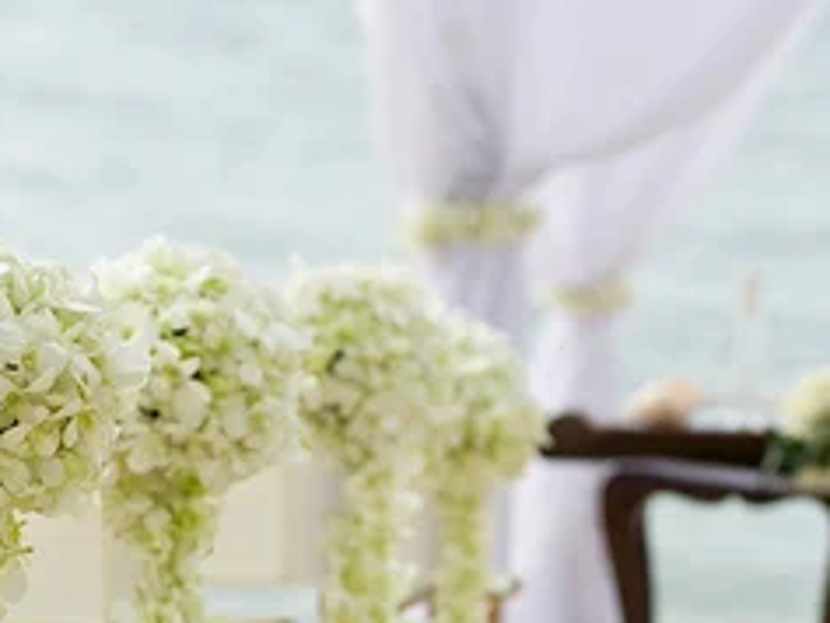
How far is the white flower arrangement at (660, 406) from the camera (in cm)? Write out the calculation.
Endpoints: (628, 402), (705, 401)
True span ≈ 14.2 cm
Apparent span = √((705 − 628)² + (402 − 401)²) = 77 px
Focal length ≈ 3070 px
Depth = focal length × true span ÷ apparent span = 3070 × 14.2 ÷ 77 = 566.2 cm
